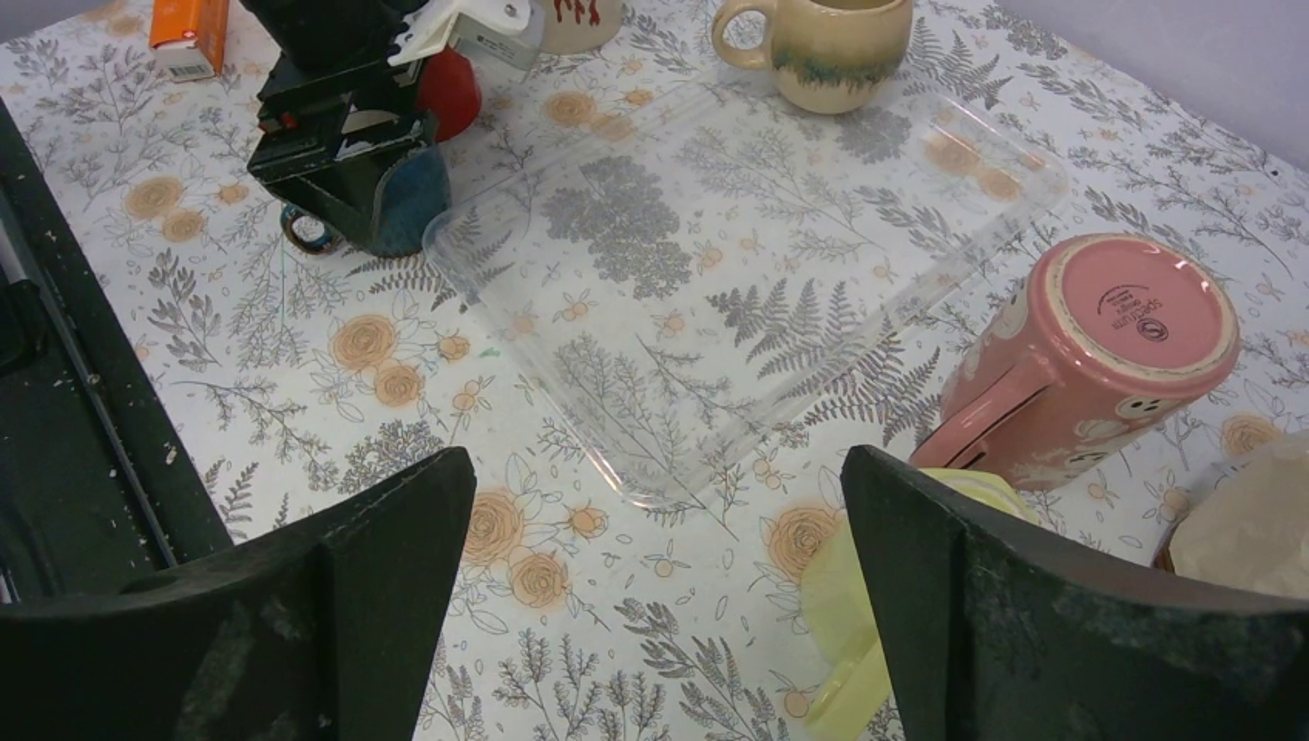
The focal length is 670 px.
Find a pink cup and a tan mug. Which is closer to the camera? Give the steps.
Pink cup: pixel (1104, 348), depth ≈ 27.1 cm
Tan mug: pixel (818, 39), depth ≈ 43.4 cm
Compare the depths: 27.1 < 43.4
Closer: pink cup
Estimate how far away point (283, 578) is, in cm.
7.8
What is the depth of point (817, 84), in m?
0.46
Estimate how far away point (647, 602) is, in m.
0.34
